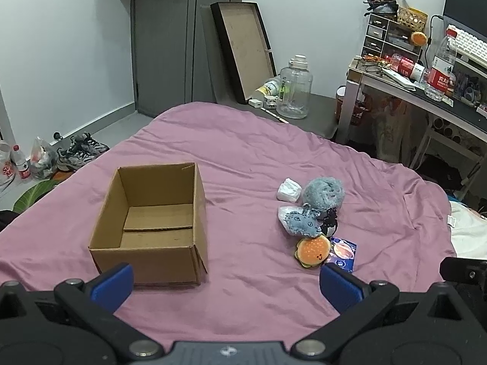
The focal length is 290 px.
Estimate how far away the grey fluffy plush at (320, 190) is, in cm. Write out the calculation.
Physical size ≈ 7.5 cm
Endpoints: (310, 181), (338, 208)
Size in the image = √((338 - 310)² + (208 - 181)²) = 39 px
Distance = focal length · physical size / size in the image = 290 · 7.5 / 39 = 55.8 cm
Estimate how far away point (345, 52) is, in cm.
104.9
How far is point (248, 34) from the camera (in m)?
1.090
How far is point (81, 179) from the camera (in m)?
0.609
